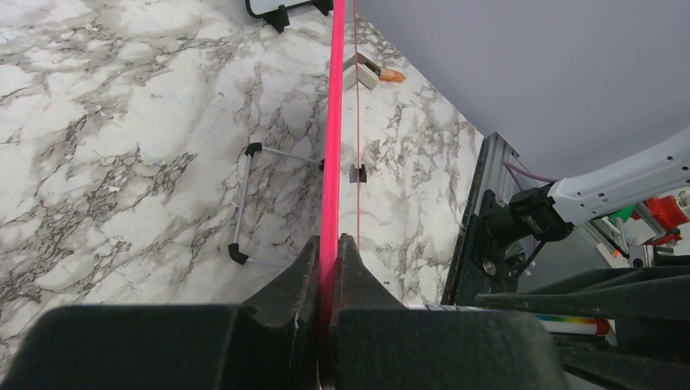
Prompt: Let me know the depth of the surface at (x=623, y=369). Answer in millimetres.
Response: About 135 millimetres

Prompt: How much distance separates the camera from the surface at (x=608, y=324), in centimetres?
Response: About 16.6 centimetres

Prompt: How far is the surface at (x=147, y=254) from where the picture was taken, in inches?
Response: About 12.7 inches

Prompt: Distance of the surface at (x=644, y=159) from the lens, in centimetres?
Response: About 42.8 centimetres

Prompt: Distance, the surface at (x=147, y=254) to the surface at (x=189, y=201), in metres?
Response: About 0.069 metres

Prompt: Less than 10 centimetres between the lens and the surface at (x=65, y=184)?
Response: Nope

